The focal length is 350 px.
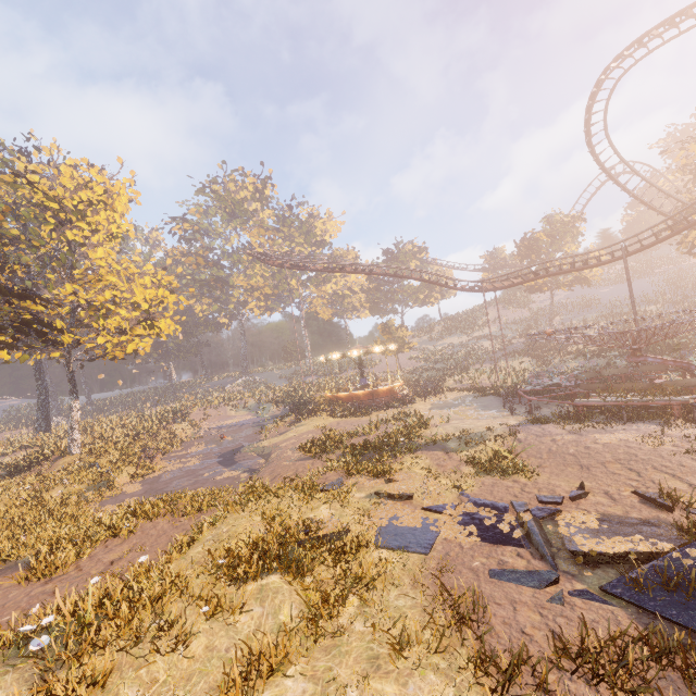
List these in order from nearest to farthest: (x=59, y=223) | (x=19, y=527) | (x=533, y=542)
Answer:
(x=533, y=542) → (x=19, y=527) → (x=59, y=223)

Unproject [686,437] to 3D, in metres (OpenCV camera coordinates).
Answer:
(10.75, 2.85, 11.04)

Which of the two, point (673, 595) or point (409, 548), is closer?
point (673, 595)

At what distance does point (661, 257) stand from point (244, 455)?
97.2 meters

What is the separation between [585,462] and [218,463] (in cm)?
1789

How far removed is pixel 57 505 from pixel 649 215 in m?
87.0

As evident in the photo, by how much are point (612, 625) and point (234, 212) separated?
71.3 meters

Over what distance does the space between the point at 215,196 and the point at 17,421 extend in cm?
5079

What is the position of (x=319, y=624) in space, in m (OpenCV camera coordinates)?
(-0.50, 4.76, 5.98)

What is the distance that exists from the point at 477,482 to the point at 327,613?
6766mm

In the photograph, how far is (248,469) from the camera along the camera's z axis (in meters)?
17.9

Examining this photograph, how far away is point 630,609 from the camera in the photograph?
543cm

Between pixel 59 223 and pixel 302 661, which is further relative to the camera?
pixel 59 223

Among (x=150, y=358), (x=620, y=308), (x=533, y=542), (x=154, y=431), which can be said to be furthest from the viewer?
(x=150, y=358)

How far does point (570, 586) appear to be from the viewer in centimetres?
609

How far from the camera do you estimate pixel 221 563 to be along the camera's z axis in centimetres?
783

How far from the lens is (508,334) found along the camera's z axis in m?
55.1

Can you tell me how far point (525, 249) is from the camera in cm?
4912

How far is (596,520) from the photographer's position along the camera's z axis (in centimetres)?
777

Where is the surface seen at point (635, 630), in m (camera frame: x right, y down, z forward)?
(4.18, 4.10, 5.06)

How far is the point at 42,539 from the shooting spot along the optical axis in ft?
36.0

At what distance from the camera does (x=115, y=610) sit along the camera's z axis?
21.2ft

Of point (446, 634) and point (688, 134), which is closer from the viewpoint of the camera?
point (446, 634)
